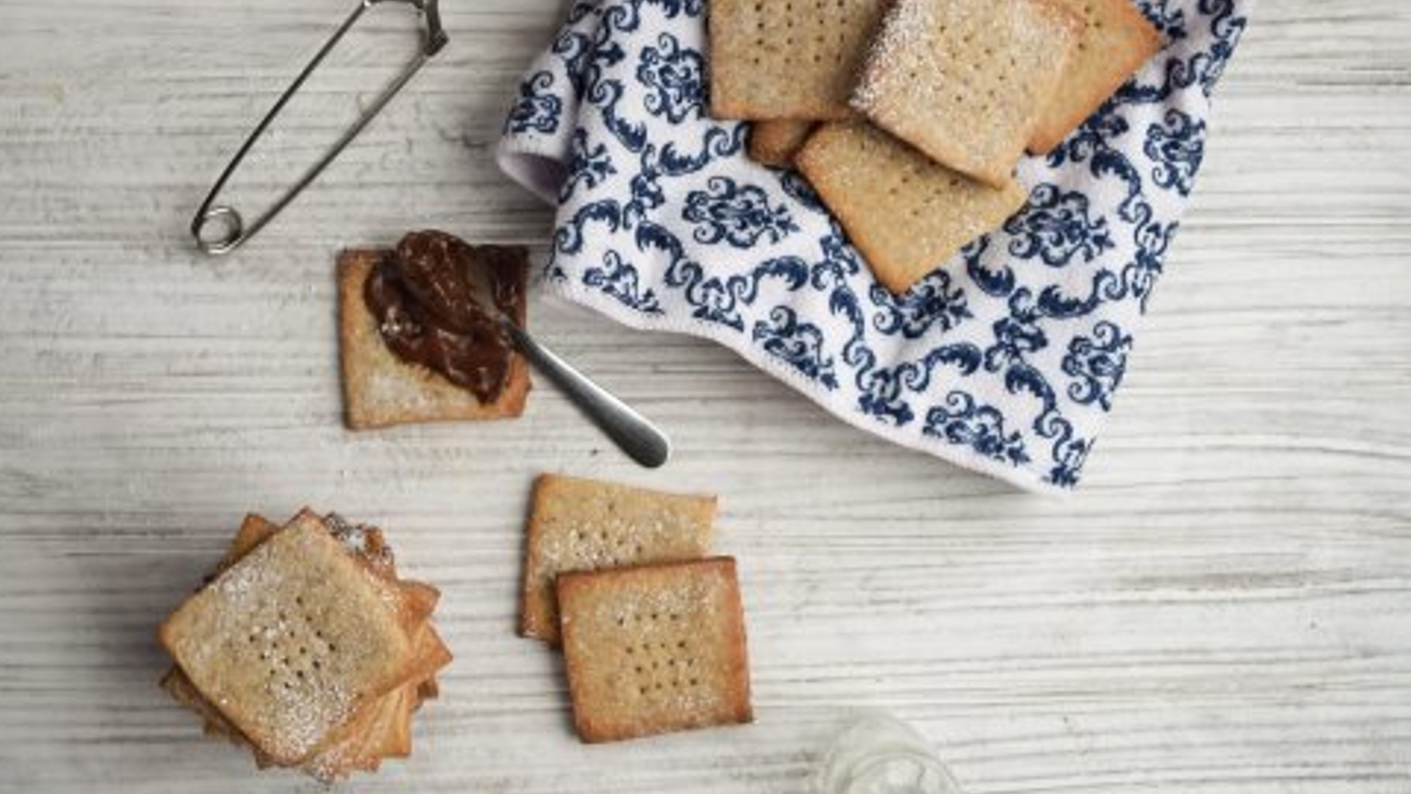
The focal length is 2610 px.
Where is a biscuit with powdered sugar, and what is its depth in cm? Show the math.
Location: (298, 642)
Edges: (177, 663), (415, 619)
Span in the image = √((415 - 177)² + (663 - 619)²) = 242 px
Physical span ≈ 8.1 cm
Distance from the camera = focal length × physical span / span in the image = 2610 × 8.1 / 242 = 87.4 cm
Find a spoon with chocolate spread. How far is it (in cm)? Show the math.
Location: (483, 330)
Edges: (380, 257), (668, 457)
Span in the image = √((668 - 380)² + (457 - 257)²) = 351 px
Physical span ≈ 12.1 cm
Distance from the camera = focal length × physical span / span in the image = 2610 × 12.1 / 351 = 90.0 cm
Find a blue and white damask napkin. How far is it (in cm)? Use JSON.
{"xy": [765, 227], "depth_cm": 89.3}
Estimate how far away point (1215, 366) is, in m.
0.922
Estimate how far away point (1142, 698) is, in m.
0.923
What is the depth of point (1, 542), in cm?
92.9
